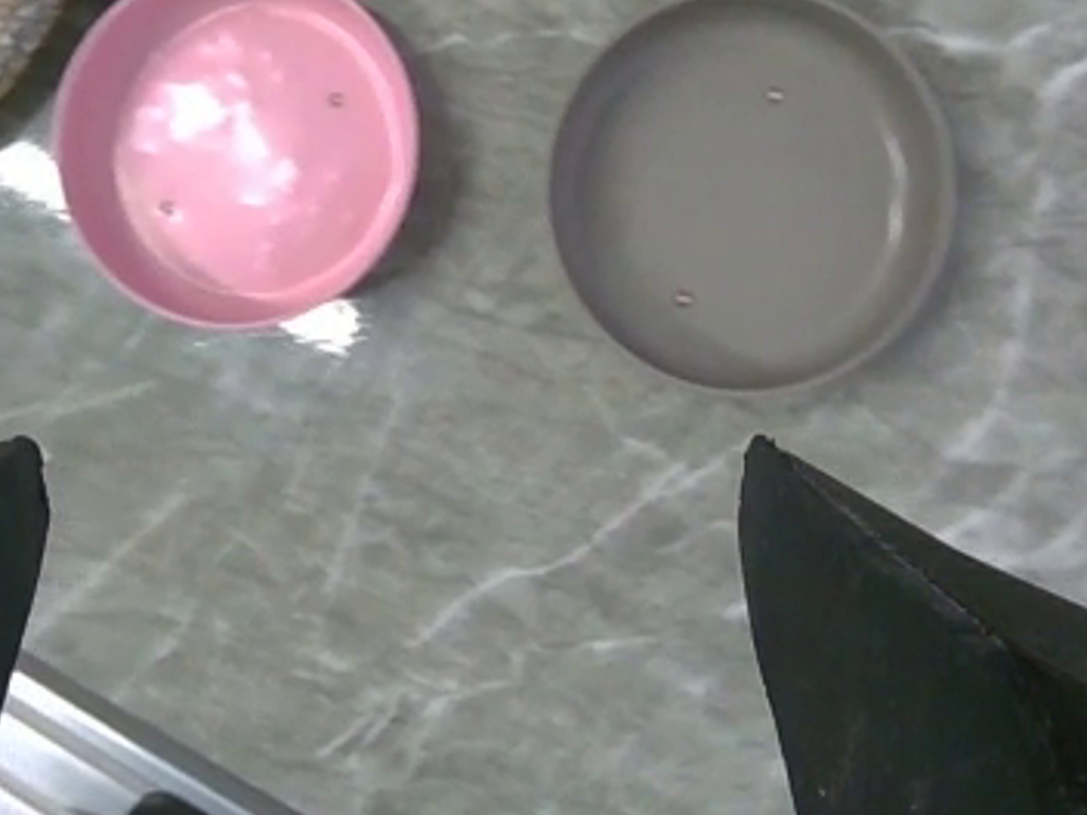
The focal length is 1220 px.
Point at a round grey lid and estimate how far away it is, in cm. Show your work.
Location: (751, 189)
Edges: (551, 191), (955, 191)
Size in pixels = 955 - 551 = 404 px
True size ~ 11.0 cm
Distance = focal length * true size / size in pixels = 1220 * 11.0 / 404 = 33.2 cm
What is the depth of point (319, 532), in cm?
40.9
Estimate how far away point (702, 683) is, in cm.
38.2
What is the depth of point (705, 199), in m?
0.361
